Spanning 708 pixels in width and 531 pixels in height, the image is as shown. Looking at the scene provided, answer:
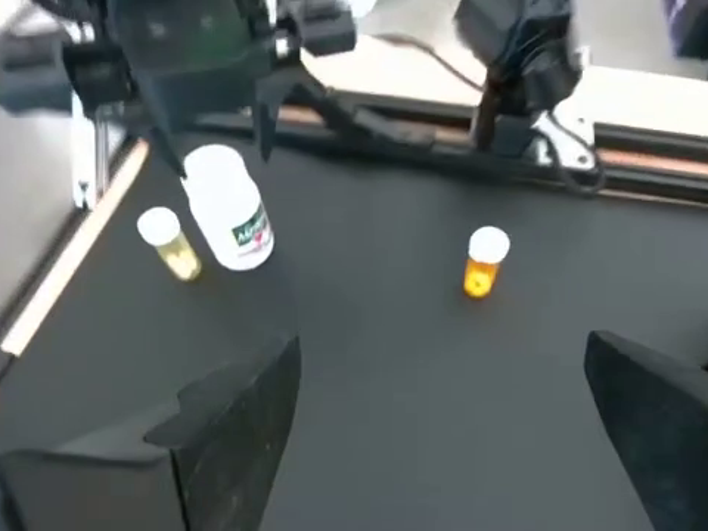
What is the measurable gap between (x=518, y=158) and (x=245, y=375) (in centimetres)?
39.9

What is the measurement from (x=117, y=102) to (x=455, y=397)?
0.904 ft

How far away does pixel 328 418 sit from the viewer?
0.334 meters

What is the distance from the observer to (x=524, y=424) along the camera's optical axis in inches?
12.61

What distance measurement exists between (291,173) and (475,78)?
227 mm

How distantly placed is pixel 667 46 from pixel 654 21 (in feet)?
0.607

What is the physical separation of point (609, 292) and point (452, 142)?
197mm

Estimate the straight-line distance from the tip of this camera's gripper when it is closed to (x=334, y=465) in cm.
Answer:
24.0

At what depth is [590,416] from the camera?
319mm

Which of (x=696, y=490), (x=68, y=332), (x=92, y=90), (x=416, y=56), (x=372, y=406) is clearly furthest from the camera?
(x=416, y=56)

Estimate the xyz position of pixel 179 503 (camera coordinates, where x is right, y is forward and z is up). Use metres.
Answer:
(-0.022, 0.061, -0.030)

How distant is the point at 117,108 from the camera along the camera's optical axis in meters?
0.263

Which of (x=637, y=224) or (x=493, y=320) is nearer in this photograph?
(x=493, y=320)

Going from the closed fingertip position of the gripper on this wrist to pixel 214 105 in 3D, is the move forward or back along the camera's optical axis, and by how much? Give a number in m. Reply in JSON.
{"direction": "forward", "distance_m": 0.123}

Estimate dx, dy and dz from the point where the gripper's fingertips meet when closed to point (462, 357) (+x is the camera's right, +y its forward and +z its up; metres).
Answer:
(0.061, 0.242, -0.050)

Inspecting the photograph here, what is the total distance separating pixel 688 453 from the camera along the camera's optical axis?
2.73 inches

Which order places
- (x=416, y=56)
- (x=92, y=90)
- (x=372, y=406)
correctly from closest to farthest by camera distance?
(x=92, y=90), (x=372, y=406), (x=416, y=56)

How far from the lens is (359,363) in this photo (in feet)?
1.159

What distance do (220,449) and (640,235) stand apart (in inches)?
16.85

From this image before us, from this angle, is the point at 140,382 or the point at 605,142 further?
the point at 605,142

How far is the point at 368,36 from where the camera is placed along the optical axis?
57.3cm

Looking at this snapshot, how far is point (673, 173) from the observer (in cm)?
41.0

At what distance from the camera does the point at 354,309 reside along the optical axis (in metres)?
0.379

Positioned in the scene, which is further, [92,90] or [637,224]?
[637,224]

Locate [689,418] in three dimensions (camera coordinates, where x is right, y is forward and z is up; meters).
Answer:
(0.052, 0.069, -0.024)

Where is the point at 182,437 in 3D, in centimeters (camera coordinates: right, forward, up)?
(-2.2, 6.2, -2.2)

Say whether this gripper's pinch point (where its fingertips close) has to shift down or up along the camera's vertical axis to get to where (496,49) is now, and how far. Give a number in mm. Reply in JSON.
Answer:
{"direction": "up", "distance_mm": 175}
